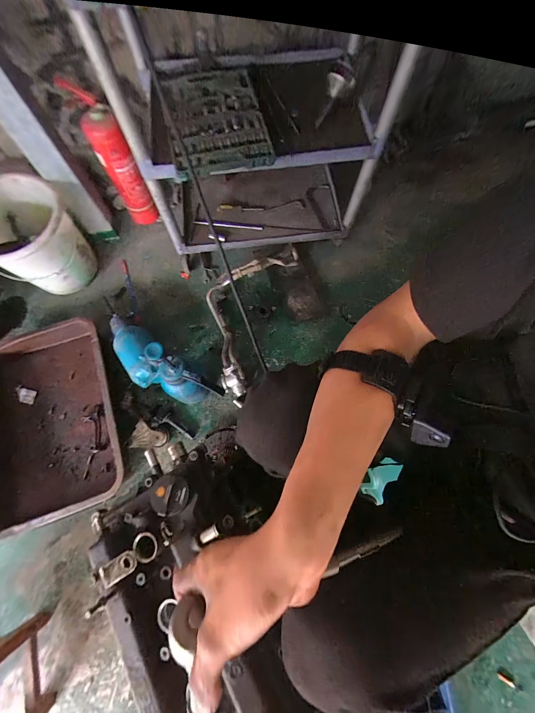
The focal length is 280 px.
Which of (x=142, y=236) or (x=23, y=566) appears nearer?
(x=23, y=566)

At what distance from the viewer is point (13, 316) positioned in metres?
1.157

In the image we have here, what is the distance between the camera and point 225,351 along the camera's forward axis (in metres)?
1.088

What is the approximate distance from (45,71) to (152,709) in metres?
1.436

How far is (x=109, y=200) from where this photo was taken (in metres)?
1.305

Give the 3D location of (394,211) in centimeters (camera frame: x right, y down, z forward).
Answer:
(62.0, -70.7, 138.6)

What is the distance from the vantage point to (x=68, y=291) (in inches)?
46.15

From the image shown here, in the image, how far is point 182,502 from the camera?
398mm

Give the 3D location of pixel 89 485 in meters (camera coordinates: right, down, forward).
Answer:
(-0.606, 0.441, 0.969)

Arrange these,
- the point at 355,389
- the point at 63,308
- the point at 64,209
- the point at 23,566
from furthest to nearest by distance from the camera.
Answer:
the point at 63,308
the point at 64,209
the point at 23,566
the point at 355,389

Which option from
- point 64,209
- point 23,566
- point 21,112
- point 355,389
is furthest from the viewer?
point 64,209

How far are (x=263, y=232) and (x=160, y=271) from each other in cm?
48.4

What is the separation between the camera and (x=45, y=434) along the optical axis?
1.030m

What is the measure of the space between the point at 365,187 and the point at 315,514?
1.289 m

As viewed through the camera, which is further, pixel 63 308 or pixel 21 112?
pixel 63 308

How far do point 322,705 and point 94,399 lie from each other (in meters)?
1.053

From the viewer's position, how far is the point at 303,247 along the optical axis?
4.189 feet

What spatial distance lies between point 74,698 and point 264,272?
147.9cm

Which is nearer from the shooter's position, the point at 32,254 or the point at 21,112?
the point at 21,112

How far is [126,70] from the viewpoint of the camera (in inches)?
34.97

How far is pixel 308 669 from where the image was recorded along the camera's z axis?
25.8cm

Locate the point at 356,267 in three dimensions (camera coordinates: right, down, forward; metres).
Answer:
(0.455, -0.457, 1.455)

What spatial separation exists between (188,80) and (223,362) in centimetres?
86.3
